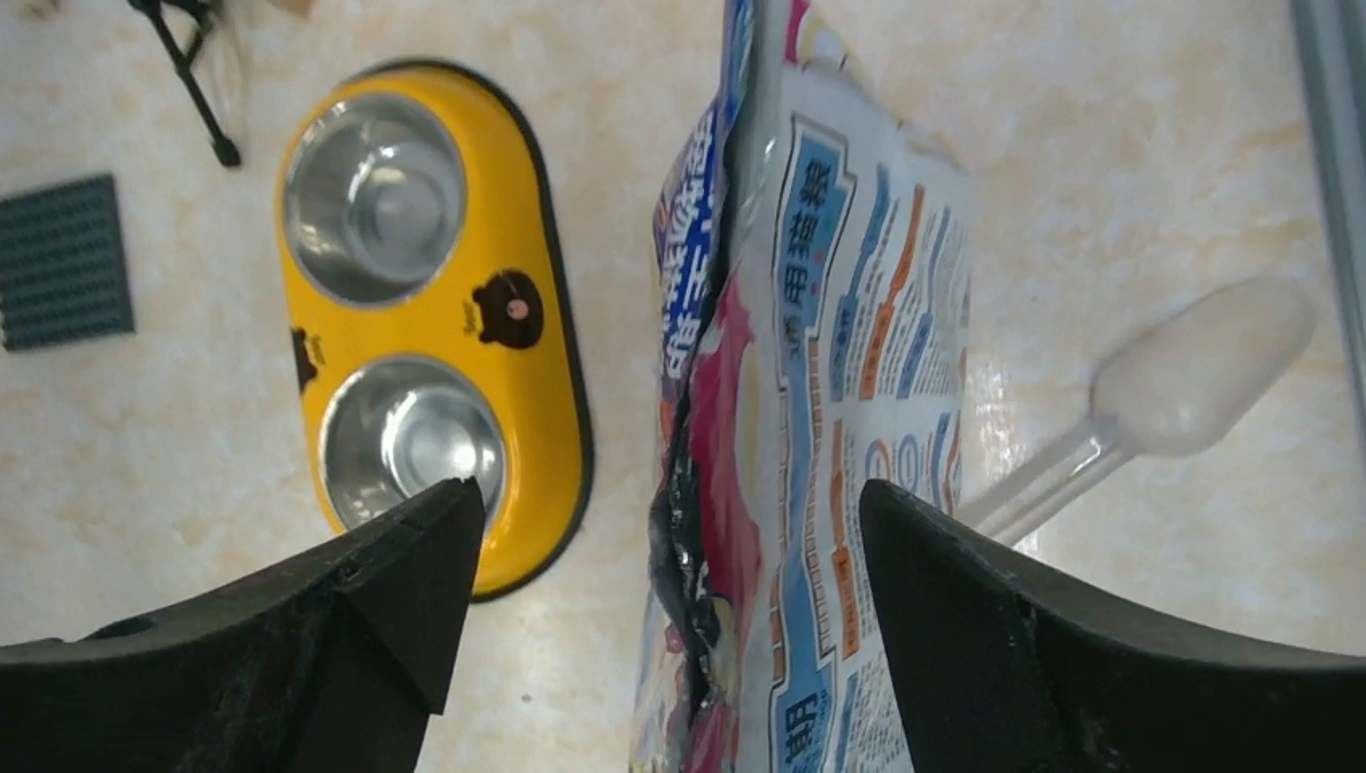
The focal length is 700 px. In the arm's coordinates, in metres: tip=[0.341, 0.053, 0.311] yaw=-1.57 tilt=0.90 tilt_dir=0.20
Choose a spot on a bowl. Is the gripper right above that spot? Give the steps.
Bowl: pixel (377, 168)
Where the gripper would land: (790, 427)
Offset right in the image: about -0.284 m
Offset up in the image: about 0.178 m
Image right, in the arm's axes = (cos(yaw), sin(yaw)) = (cos(-1.57), sin(-1.57)) = (0.001, -1.000)
Image up, in the arm's axes = (-sin(yaw), cos(yaw)) = (1.000, 0.001)
Move = offset right * image right + offset up * image up = -0.284 * (0.001, -1.000) + 0.178 * (1.000, 0.001) = (0.178, 0.284) m
Target = tip + move = (0.341, 0.053) + (0.178, 0.284) = (0.519, 0.337) m
Length of the move = sqrt(0.178^2 + 0.284^2) = 0.335 m
Lined up (within 0.02 m)? 0.335 >= 0.02, so no
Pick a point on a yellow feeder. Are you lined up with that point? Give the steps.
Yellow feeder: pixel (414, 218)
Where the gripper would land: (790, 427)
Offset right in the image: about -0.257 m
Offset up in the image: about 0.142 m
Image right, in the arm's axes = (cos(yaw), sin(yaw)) = (cos(-1.57), sin(-1.57)) = (0.001, -1.000)
Image up, in the arm's axes = (-sin(yaw), cos(yaw)) = (1.000, 0.001)
Move = offset right * image right + offset up * image up = -0.257 * (0.001, -1.000) + 0.142 * (1.000, 0.001) = (0.142, 0.257) m
Target = tip + move = (0.341, 0.053) + (0.142, 0.257) = (0.483, 0.310) m
Length of the move = sqrt(0.142^2 + 0.257^2) = 0.294 m
Lined up (within 0.02 m)? 0.294 >= 0.02, so no
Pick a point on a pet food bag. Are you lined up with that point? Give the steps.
Pet food bag: pixel (812, 202)
Where the gripper would land: (790, 427)
Offset right in the image: about 0.029 m
Offset up in the image: about 0.067 m
Image right, in the arm's axes = (cos(yaw), sin(yaw)) = (cos(-1.57), sin(-1.57)) = (0.001, -1.000)
Image up, in the arm's axes = (-sin(yaw), cos(yaw)) = (1.000, 0.001)
Move = offset right * image right + offset up * image up = 0.029 * (0.001, -1.000) + 0.067 * (1.000, 0.001) = (0.067, -0.029) m
Target = tip + move = (0.341, 0.053) + (0.067, -0.029) = (0.408, 0.024) m
Length of the move = sqrt(0.067^2 + (-0.029)^2) = 0.073 m
Lined up (within 0.02 m)? 0.073 >= 0.02, so no
